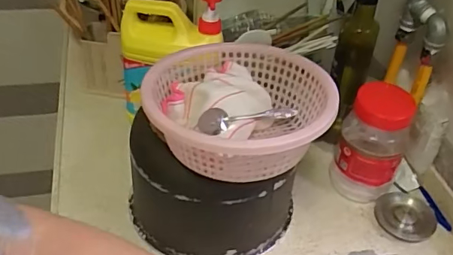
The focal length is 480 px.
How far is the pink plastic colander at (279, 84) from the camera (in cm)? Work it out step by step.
Endpoints: (141, 106), (338, 106)
True size ≈ 21.8 cm
Size in the image = 338 − 141 = 197 px
Depth = focal length × true size ÷ size in the image = 480 × 21.8 ÷ 197 = 53.1 cm
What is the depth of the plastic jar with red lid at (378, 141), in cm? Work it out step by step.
Endpoints: (390, 83), (356, 202)
True size ≈ 17.6 cm
Size in the image = √((390 − 356)² + (202 − 83)²) = 124 px
Depth = focal length × true size ÷ size in the image = 480 × 17.6 ÷ 124 = 68.1 cm
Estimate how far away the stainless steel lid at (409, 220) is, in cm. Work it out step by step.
Endpoints: (375, 216), (436, 216)
True size ≈ 8.7 cm
Size in the image = 436 − 375 = 61 px
Depth = focal length × true size ÷ size in the image = 480 × 8.7 ÷ 61 = 68.5 cm
